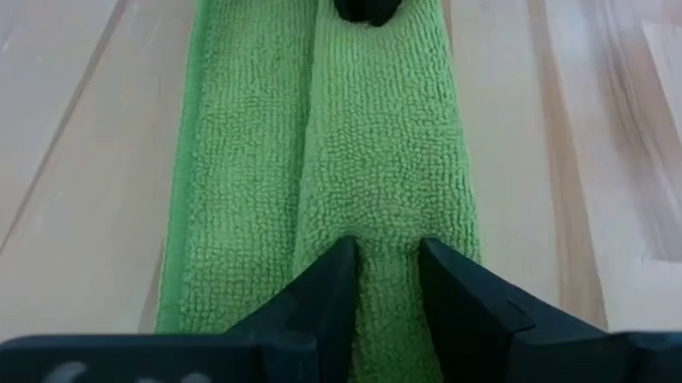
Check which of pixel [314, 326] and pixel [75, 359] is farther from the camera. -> pixel [314, 326]
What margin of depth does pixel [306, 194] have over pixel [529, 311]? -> around 4.4 cm
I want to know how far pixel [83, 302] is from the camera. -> around 11.4 cm
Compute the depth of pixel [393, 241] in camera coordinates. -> around 10.2 cm
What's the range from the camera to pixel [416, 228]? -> around 10.3 cm
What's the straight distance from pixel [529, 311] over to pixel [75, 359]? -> around 6.2 cm
